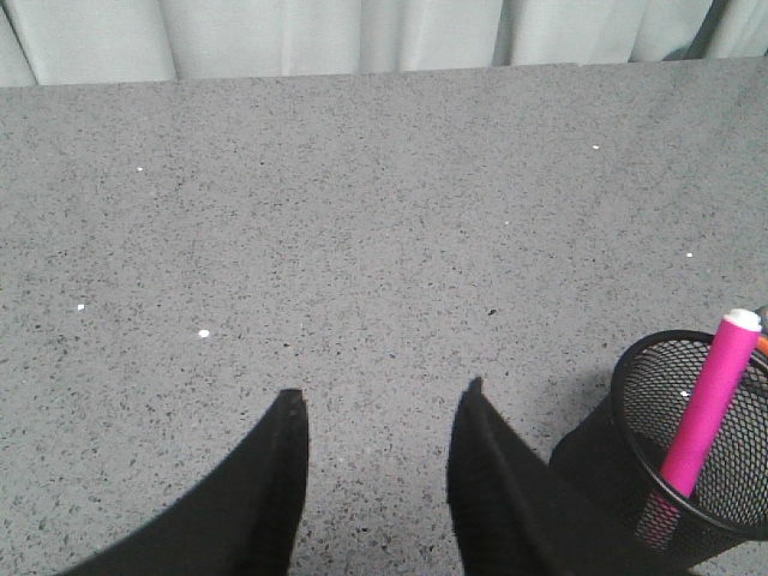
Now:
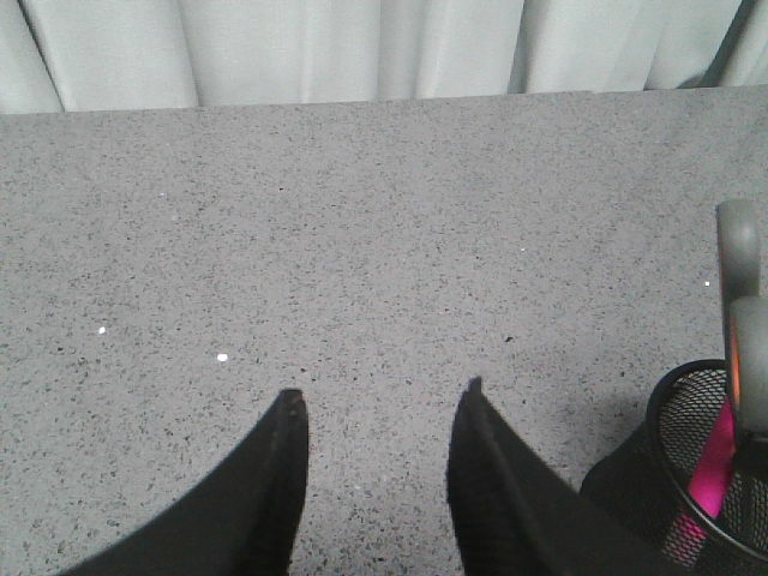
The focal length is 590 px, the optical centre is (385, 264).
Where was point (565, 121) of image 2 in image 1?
[550, 94]
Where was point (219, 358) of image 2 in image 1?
[200, 334]
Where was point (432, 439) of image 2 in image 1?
[416, 412]
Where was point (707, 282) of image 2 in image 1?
[689, 254]
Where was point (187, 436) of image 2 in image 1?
[169, 412]
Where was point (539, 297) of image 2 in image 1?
[522, 270]
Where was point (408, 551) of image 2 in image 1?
[392, 521]
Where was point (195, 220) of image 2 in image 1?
[174, 195]
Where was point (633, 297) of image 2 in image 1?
[615, 269]
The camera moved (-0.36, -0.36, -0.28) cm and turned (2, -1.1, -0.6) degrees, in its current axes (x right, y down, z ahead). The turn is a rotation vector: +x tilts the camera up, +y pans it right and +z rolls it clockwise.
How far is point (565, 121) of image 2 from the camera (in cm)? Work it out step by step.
In image 1: (550, 94)
Lens distortion: small
Without the rotation = (550, 94) rotated by (-2, 1.1, 0.6) degrees = (562, 117)
Shift in y = 117 − 121 = -4 px, too small to triangulate
Estimated depth ≈ 55.6 cm
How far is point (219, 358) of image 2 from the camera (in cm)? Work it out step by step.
In image 1: (200, 334)
Lens distortion: small
Without the rotation = (200, 334) rotated by (-2, 1.1, 0.6) degrees = (211, 353)
Shift in x = 211 − 219 = -8 px, too small to triangulate
Estimated depth ≈ 34.8 cm
